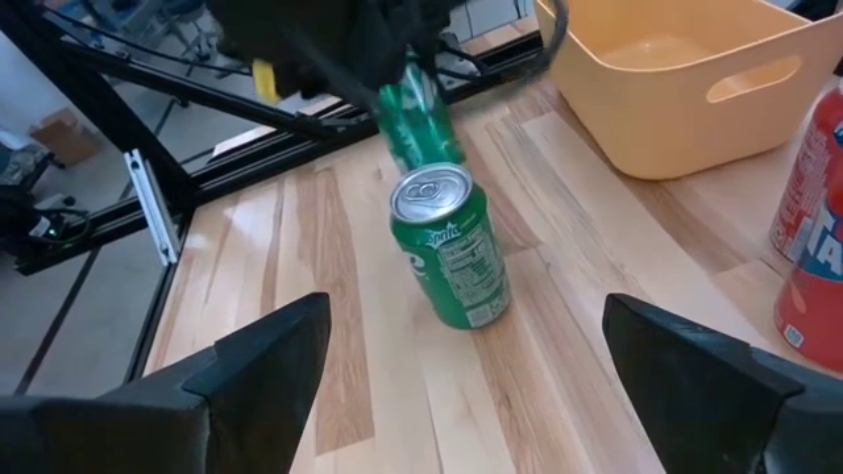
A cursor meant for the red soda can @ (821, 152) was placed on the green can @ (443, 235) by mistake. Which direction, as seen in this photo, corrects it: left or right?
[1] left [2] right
[2] right
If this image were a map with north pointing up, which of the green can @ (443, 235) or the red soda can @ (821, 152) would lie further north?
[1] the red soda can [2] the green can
[1] the red soda can
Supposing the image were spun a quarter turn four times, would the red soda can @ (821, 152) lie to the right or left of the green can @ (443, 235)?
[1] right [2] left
[1] right
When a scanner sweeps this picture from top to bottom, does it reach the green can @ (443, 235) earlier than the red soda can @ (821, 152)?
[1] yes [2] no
[2] no
